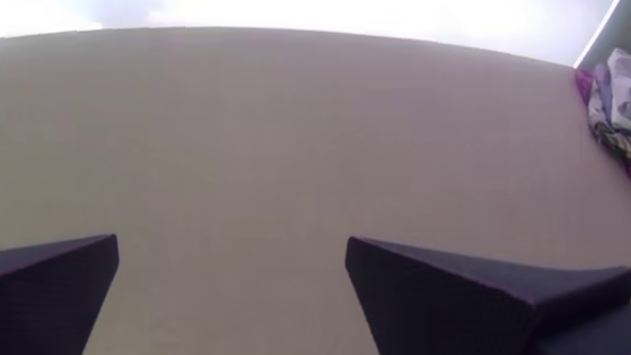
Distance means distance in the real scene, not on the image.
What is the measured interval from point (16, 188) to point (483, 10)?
0.94 metres

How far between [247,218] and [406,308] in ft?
0.82

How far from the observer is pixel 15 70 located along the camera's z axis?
33.8 cm

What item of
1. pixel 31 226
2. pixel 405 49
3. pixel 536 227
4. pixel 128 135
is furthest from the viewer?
pixel 405 49

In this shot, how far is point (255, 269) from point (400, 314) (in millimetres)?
227

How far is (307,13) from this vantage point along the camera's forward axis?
28.06 inches

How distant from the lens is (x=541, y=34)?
904 millimetres

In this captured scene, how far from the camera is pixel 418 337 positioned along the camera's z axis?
0.264 feet

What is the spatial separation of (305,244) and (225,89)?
0.19 metres

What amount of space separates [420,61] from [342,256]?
33.4 centimetres

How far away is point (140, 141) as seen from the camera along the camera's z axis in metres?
0.34

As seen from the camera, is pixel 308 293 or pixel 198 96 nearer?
pixel 308 293

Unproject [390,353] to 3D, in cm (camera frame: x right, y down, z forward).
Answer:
(2.1, 4.5, 9.2)

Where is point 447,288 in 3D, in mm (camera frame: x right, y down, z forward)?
(27, 22, 72)

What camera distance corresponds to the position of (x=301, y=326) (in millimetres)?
285

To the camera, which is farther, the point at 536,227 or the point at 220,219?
the point at 536,227

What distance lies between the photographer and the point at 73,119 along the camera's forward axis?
327 mm

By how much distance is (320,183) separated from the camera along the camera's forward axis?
14.33 inches

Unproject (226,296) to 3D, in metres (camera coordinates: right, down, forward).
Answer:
(-0.065, 0.091, 0.281)

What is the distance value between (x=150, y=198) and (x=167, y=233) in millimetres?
36

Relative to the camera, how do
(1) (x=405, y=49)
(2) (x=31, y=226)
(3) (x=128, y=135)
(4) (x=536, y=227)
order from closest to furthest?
(2) (x=31, y=226) < (3) (x=128, y=135) < (4) (x=536, y=227) < (1) (x=405, y=49)

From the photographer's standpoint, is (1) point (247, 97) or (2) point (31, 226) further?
(1) point (247, 97)

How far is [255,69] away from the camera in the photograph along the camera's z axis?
0.43m
